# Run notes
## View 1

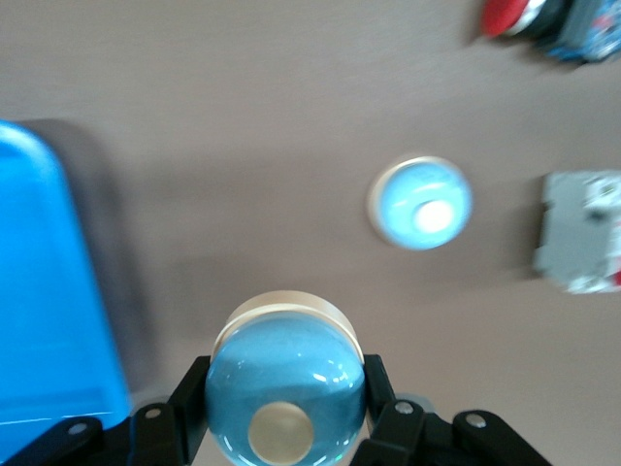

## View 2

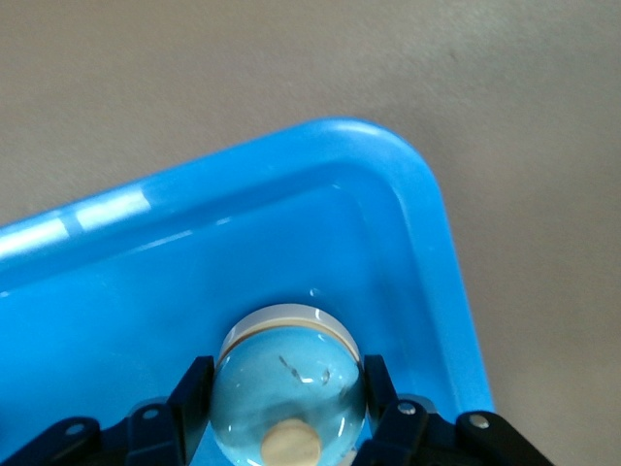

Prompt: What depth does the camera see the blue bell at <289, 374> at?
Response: 4.8 inches

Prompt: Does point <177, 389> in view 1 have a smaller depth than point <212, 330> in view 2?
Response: yep

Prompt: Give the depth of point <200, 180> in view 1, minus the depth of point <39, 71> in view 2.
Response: 4.6 inches

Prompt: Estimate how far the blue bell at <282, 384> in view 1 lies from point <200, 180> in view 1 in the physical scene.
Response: 7.1 inches

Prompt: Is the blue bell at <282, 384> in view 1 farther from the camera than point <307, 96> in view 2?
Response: nope

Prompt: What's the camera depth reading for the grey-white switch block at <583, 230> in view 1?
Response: 9.3 inches

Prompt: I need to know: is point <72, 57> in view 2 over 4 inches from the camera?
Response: yep

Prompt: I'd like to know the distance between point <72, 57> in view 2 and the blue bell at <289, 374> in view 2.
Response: 5.6 inches

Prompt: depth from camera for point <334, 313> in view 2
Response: 6.4 inches

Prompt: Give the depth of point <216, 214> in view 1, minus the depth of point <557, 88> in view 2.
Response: 4.8 inches

